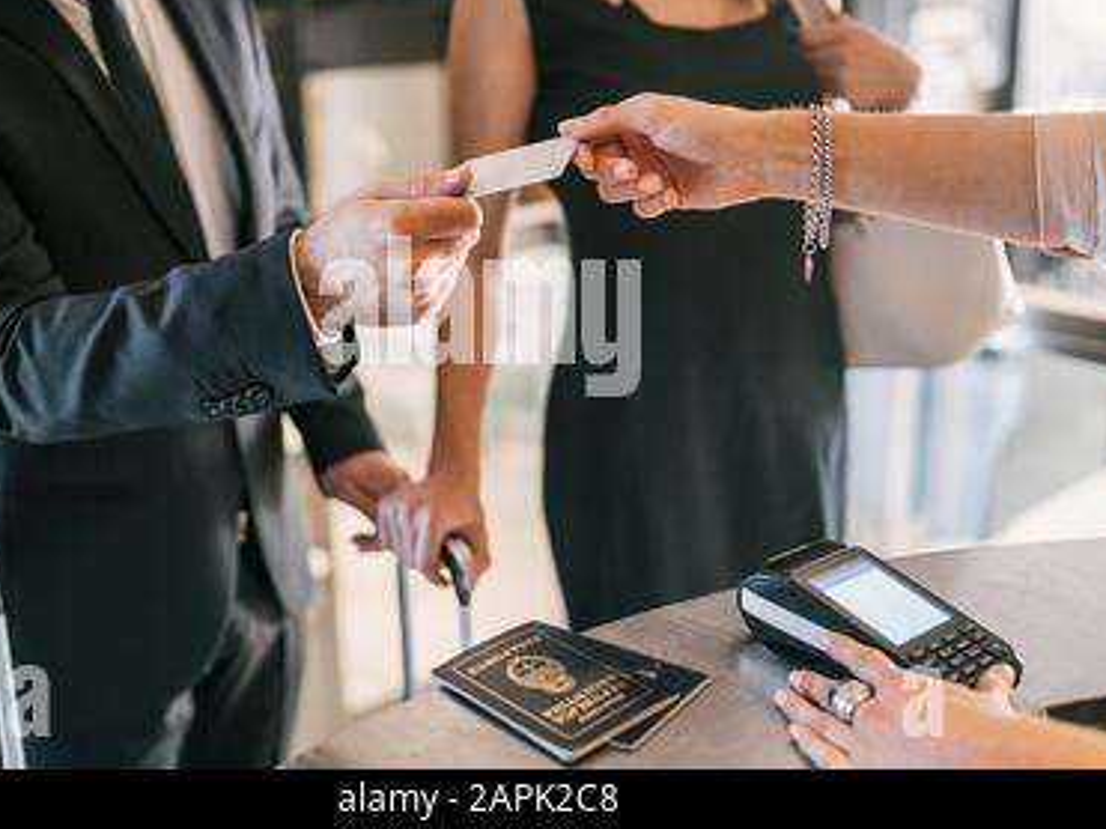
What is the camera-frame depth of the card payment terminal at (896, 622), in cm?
90.8
